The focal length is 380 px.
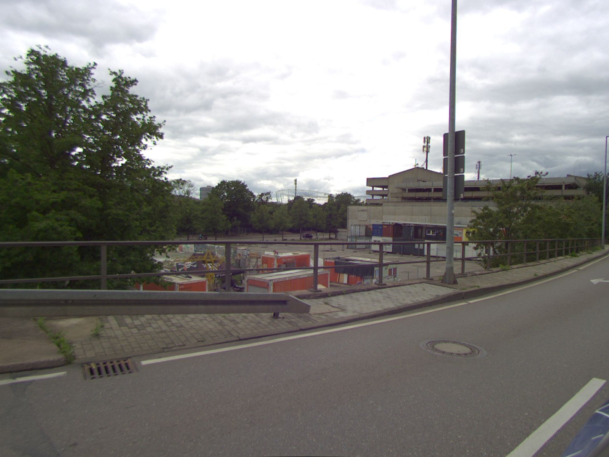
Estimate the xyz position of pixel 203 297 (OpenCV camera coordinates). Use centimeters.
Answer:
(-694, 453, 2589)

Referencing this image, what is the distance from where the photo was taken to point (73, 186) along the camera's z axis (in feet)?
46.5

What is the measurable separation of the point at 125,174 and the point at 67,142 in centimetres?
278

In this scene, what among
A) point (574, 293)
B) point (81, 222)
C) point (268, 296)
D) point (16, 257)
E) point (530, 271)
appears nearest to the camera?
point (574, 293)

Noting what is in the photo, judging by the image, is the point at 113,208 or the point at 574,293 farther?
the point at 113,208

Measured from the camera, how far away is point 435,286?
941cm

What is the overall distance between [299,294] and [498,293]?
54.4 feet

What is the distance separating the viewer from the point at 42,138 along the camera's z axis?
14.6 meters

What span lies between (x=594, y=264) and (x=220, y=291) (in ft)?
81.3

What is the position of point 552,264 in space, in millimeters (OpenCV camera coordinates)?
(10613, 1503, 16179)

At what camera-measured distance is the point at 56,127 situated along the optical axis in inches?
575

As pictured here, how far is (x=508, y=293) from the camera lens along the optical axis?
9617 millimetres

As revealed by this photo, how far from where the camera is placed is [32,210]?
1509cm

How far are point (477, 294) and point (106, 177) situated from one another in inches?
610

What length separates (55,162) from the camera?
16.5m

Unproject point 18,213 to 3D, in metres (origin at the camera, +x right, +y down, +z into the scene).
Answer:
(-12.61, -0.62, 16.65)

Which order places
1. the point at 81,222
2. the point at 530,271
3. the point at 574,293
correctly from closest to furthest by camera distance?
the point at 574,293 < the point at 530,271 < the point at 81,222

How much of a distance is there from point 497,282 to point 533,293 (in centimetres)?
113

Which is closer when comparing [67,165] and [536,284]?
[536,284]

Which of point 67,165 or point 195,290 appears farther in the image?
point 195,290

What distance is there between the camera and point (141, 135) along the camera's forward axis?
57.1 feet

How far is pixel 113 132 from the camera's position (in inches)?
646

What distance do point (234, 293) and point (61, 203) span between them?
19.9 m
